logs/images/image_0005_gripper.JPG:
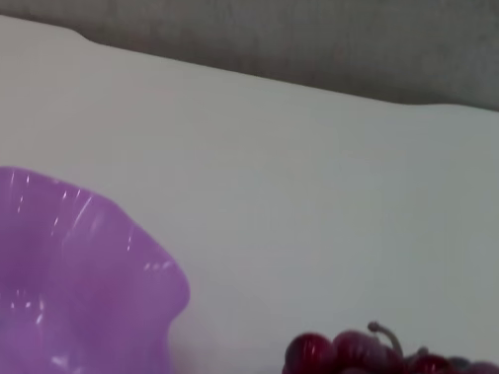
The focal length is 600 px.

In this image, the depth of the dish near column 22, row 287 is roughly 29.7 cm.
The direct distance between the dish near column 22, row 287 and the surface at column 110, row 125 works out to 21.0 cm.
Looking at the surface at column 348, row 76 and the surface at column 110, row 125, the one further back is the surface at column 348, row 76.
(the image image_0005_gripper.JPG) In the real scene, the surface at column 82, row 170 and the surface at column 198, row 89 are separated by 17.1 cm, point to point.
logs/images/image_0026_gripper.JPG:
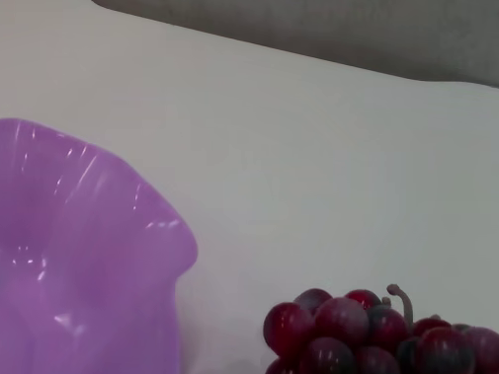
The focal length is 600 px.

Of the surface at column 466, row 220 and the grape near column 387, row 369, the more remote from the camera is the surface at column 466, row 220.
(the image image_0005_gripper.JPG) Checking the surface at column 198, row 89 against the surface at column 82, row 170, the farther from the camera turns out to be the surface at column 198, row 89.
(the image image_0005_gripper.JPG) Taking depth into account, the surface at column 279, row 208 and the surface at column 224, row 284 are 8.6 cm apart.
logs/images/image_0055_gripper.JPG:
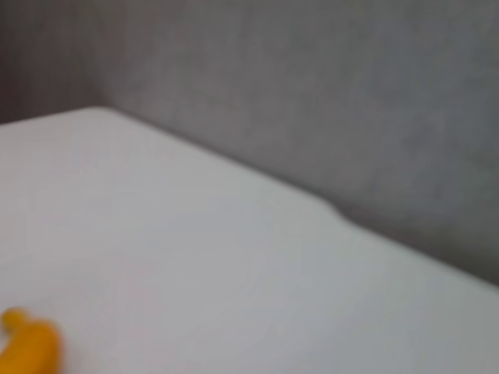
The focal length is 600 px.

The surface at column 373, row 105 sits 62.8 cm from the camera.
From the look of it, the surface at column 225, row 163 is 78.8 cm from the camera.
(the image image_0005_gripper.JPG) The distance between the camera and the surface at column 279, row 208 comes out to 39.6 cm.
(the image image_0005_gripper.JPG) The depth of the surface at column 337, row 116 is 52.2 cm.
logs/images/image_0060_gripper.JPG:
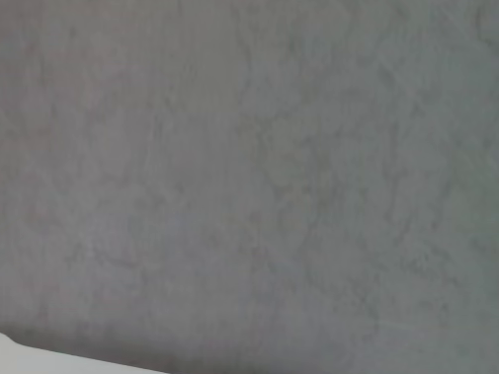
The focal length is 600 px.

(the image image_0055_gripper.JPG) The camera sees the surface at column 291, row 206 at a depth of 68.5 cm.
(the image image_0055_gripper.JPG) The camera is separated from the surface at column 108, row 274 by 51.8 cm.
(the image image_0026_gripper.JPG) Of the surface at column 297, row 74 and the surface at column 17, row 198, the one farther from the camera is the surface at column 297, row 74.
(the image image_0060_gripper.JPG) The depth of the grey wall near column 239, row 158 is 61.5 cm.
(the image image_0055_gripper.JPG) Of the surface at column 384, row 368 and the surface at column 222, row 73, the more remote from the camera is the surface at column 222, row 73.
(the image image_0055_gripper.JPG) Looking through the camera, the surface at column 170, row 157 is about 79.1 cm away.
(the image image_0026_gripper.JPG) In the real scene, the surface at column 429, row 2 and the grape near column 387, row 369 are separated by 41.0 cm, point to point.
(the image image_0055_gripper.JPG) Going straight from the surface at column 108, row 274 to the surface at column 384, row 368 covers 24.2 cm.
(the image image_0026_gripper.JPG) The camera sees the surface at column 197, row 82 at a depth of 50.0 cm.
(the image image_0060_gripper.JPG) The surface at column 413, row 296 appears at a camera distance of 57.4 cm.
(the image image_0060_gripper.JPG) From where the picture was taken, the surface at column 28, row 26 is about 68.2 cm away.
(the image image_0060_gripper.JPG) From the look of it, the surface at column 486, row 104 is 54.4 cm from the camera.
